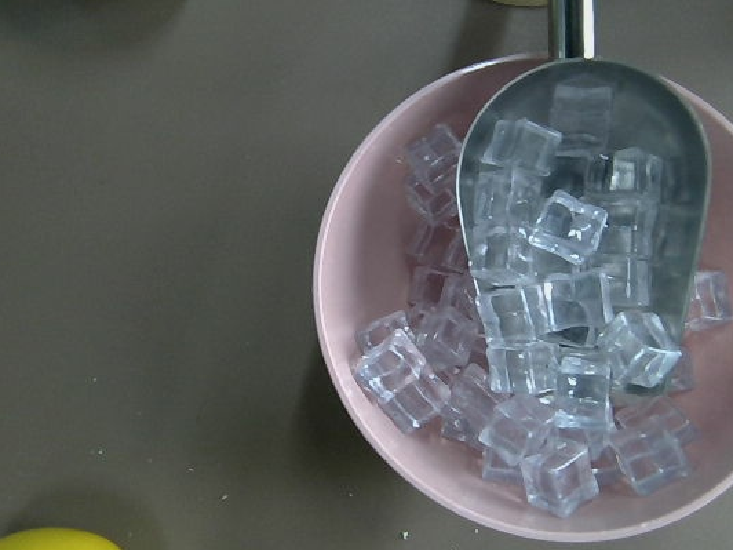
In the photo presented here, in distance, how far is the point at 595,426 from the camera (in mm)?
257

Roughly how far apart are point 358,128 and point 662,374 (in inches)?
8.43

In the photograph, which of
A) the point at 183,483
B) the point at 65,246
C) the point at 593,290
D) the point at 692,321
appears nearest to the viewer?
the point at 593,290

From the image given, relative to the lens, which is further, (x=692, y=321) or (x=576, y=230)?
(x=692, y=321)

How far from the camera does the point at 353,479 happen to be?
0.342 meters

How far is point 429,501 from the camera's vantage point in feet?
1.109

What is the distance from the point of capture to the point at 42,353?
362 mm

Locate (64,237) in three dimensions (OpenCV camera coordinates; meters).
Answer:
(-0.176, -0.022, 0.374)

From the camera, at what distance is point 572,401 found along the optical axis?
259mm

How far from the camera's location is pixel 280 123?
14.96 inches

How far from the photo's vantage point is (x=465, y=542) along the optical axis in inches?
13.12

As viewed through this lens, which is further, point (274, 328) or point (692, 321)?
point (274, 328)

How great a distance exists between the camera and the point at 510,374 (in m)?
0.266

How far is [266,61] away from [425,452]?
24.8 centimetres

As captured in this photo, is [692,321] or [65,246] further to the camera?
[65,246]

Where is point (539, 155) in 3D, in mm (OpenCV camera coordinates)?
(75, -52, 277)

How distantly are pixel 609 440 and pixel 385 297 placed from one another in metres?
0.125

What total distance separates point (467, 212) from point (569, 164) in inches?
1.94

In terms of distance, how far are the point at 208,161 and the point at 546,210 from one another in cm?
20.5

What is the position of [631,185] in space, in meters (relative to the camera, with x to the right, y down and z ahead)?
(0.112, -0.038, 0.269)

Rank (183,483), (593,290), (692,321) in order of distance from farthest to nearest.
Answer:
(183,483) > (692,321) > (593,290)

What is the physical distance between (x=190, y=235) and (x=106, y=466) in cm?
13.6

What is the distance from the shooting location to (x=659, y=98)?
252 mm
